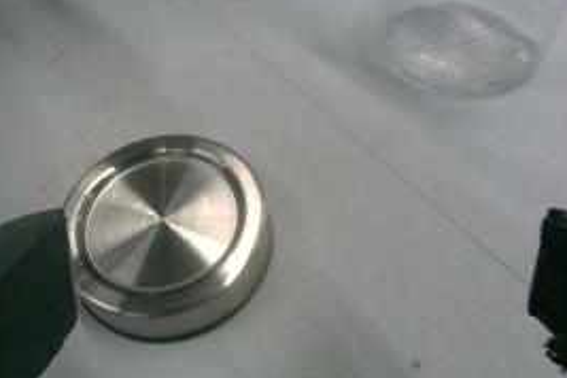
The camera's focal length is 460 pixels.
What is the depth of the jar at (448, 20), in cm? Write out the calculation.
Physical size ≈ 8.6 cm
Edge pixels: (383, 20), (561, 20)
Size in the image = 561 - 383 = 178 px
Depth = focal length × physical size / size in the image = 460 × 8.6 / 178 = 22.2 cm
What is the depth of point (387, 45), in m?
0.223
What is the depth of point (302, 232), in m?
0.169
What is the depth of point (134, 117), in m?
0.207
